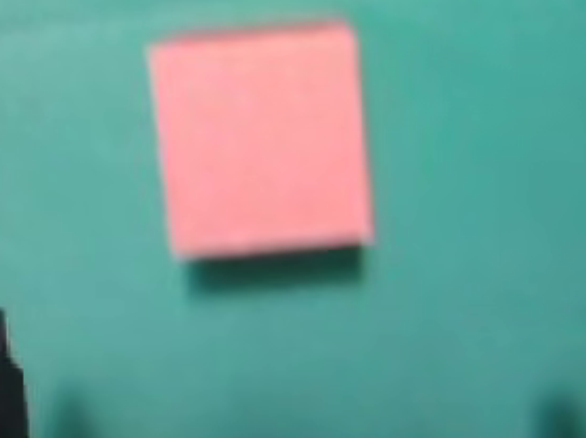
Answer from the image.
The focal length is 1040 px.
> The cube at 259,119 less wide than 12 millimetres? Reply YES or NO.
NO
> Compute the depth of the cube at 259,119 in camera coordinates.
153 millimetres
